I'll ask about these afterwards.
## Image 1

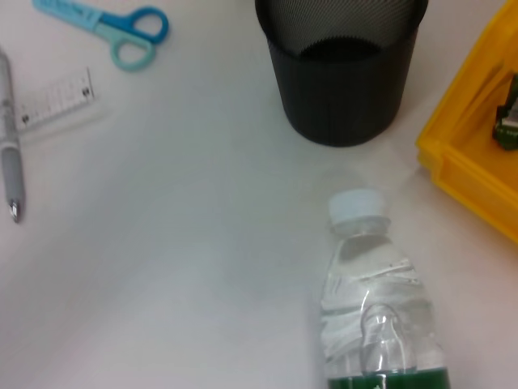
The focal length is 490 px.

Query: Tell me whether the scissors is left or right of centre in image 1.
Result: left
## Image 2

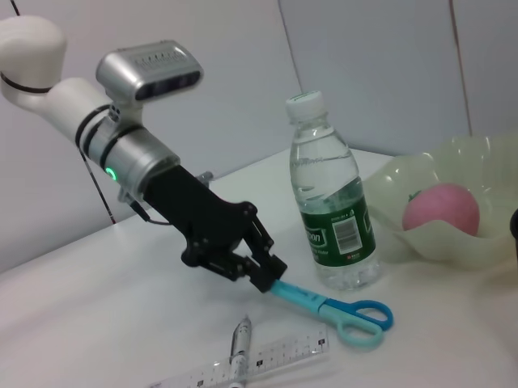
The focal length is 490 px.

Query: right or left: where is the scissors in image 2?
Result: right
